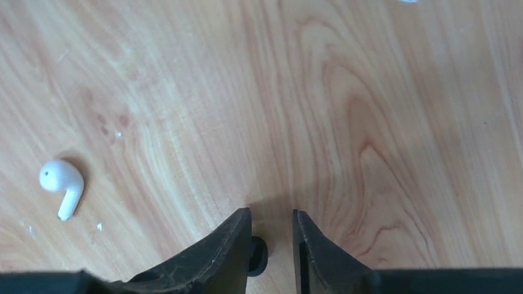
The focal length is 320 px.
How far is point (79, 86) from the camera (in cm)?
14.3
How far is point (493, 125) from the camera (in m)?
0.131
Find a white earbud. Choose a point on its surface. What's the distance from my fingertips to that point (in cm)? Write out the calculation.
Where the fingertips would meet: pixel (271, 217), depth ≈ 14.9 cm
White earbud: pixel (59, 176), depth ≈ 14.6 cm
Forward = object depth - fingertip depth = 14.6 - 14.9 = -0.3 cm
Right of the fingertips ≈ -9.7 cm
Down from the fingertips ≈ -1.9 cm
Total distance = sqrt(forward^2 + right^2 + down^2) = sqrt((-0.3)^2 + (-9.7)^2 + (-1.9)^2) = 9.9 cm
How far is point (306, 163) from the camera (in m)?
0.143
